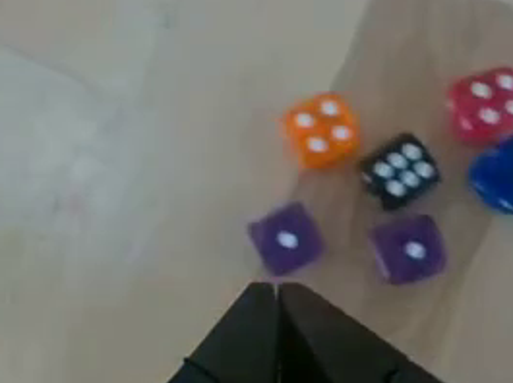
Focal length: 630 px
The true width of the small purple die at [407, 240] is 1.4 cm.
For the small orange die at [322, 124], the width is 1.4 cm.
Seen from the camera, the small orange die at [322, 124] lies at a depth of 13.6 cm.
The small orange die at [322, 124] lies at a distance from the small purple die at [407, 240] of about 3.1 cm.
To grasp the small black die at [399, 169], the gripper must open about 1.5 cm.
